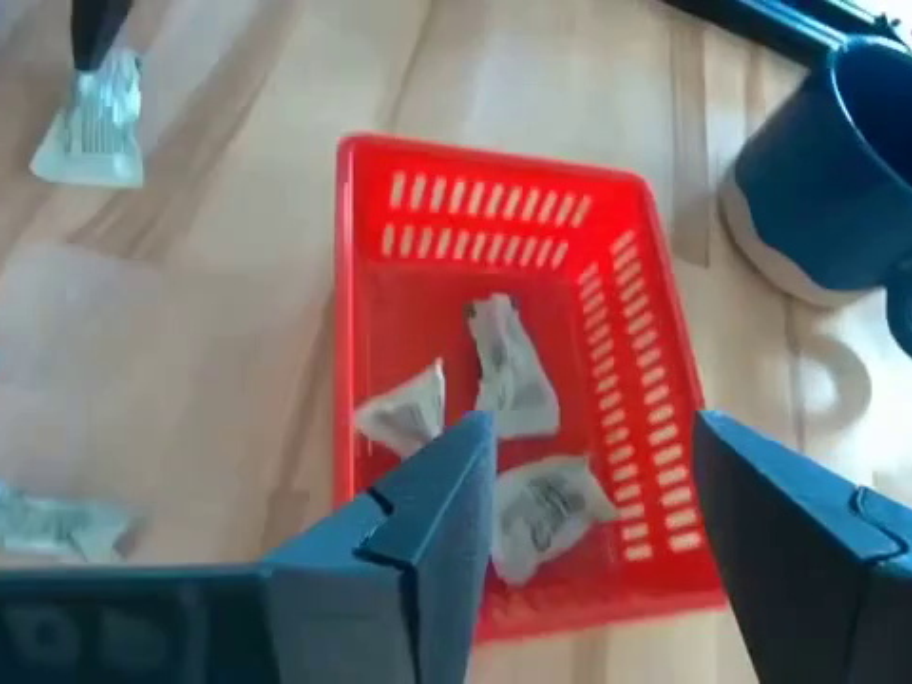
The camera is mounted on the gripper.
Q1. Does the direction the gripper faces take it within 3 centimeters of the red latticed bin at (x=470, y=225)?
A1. No

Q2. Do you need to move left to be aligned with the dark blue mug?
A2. No

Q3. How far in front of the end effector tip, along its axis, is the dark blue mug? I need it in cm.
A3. About 16.5 centimeters

